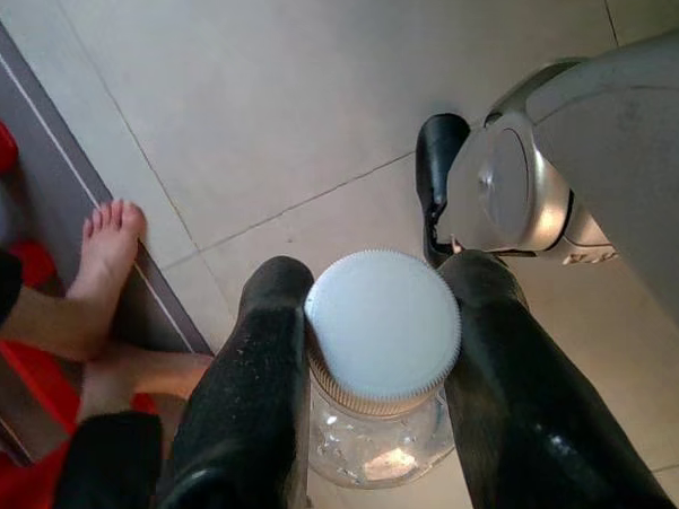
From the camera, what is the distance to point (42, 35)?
2.032 ft

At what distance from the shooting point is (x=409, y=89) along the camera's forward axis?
56.5cm

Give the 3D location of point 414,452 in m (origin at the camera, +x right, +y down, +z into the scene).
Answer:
(0.016, 0.042, 0.096)

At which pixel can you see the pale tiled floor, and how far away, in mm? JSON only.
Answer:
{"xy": [257, 91], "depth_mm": 596}

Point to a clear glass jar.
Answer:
(370, 441)

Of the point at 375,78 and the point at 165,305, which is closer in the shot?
the point at 375,78

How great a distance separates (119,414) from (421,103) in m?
0.54

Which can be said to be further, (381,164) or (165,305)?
(165,305)

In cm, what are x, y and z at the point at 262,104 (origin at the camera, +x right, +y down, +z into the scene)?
(-10.1, -19.7, 60.1)

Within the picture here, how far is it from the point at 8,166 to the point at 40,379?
318 millimetres

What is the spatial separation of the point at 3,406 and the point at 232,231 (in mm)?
548

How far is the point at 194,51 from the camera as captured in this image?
59.3 cm

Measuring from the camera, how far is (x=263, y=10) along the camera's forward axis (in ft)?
1.85

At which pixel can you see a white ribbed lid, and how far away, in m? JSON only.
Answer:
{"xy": [384, 324], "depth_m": 0.076}

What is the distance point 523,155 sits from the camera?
23.3cm

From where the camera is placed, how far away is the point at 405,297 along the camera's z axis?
0.257ft

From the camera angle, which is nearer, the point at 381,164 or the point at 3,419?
the point at 381,164

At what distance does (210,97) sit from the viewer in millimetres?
610

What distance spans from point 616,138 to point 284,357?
0.15 meters

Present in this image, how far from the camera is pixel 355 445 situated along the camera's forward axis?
0.10 m
